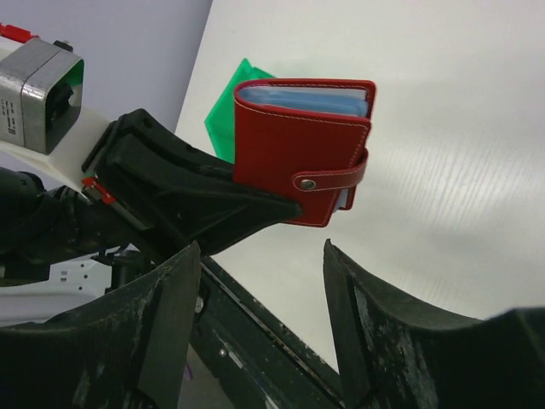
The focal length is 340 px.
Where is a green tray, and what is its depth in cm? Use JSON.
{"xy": [220, 119], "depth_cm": 50.4}
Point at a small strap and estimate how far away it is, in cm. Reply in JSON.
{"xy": [322, 181], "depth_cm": 21.0}
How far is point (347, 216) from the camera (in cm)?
39.2
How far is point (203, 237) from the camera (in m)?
0.24
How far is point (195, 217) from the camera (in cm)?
23.0
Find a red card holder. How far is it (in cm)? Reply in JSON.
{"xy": [305, 157], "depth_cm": 19.8}
